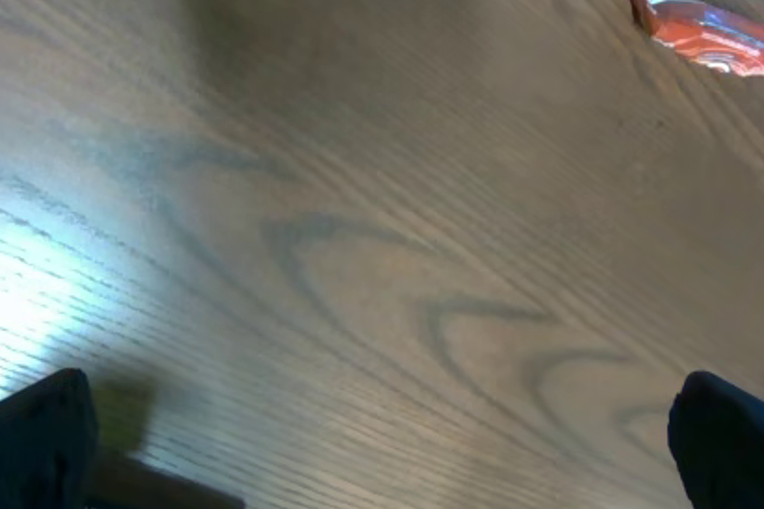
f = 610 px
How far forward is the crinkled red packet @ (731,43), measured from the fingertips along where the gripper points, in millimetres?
Close to 369 mm.
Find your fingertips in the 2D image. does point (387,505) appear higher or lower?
In the 2D image, point (387,505) appears lower than the fingertips.
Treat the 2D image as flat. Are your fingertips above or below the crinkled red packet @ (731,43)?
In the 2D image, the fingertips are below the crinkled red packet @ (731,43).
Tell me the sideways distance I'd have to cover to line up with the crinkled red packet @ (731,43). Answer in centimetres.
Maybe 25.5 cm right.
